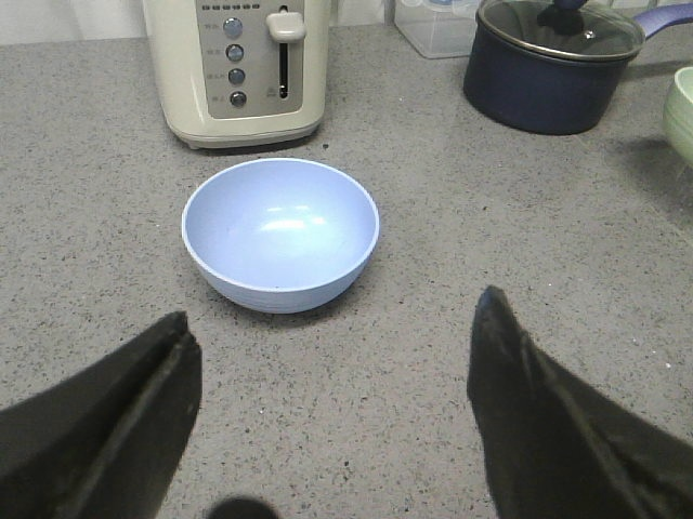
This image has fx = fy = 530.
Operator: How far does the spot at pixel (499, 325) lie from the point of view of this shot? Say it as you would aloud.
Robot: One hundred two millimetres
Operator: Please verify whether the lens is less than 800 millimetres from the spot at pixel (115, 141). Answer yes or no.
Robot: Yes
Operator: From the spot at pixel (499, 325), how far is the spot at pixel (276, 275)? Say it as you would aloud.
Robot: Two hundred ninety-two millimetres
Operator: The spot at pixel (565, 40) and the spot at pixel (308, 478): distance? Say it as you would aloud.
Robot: Four hundred fifty millimetres
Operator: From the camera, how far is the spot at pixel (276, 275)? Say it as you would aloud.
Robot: Three hundred eighty-three millimetres
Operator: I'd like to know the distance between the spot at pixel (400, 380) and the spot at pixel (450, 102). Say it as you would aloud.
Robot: Three hundred fifty-four millimetres
